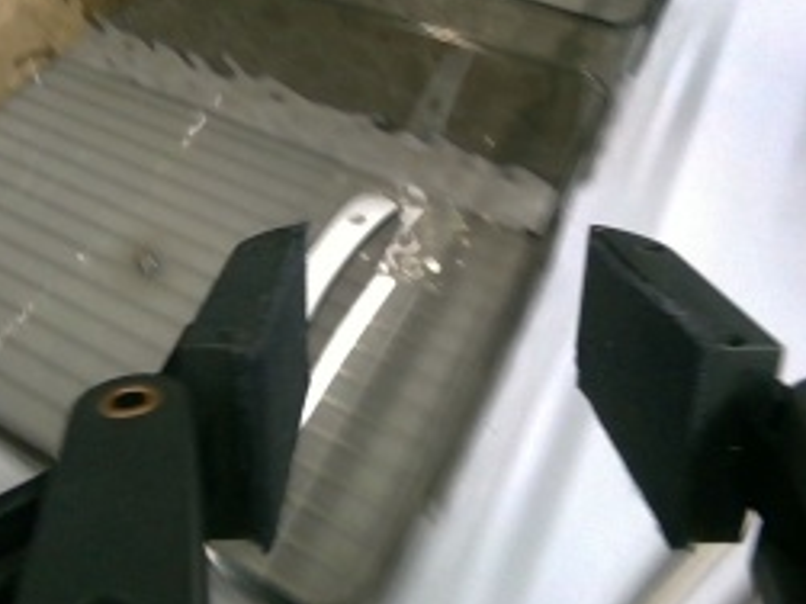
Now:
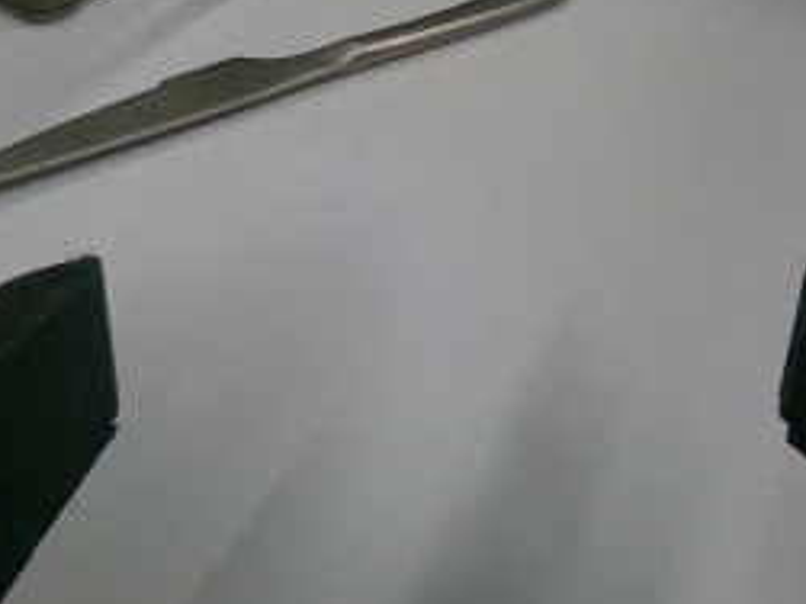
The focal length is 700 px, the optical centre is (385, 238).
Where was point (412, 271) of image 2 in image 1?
out of view
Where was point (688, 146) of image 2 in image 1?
out of view
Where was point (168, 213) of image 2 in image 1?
out of view
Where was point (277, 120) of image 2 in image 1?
out of view
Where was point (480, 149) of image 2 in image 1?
out of view
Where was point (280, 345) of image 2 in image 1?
out of view
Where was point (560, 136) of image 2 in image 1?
out of view
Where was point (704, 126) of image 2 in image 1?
out of view
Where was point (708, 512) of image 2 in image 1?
out of view
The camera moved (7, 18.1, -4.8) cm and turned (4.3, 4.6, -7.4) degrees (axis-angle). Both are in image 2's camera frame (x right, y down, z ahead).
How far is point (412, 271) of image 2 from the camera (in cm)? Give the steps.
Same point in image 1: out of view, so can't triangulate
Estimated depth: about 17.5 cm
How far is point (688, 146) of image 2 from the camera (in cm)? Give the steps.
Same point in image 1: out of view, so can't triangulate
Estimated depth: about 22.3 cm
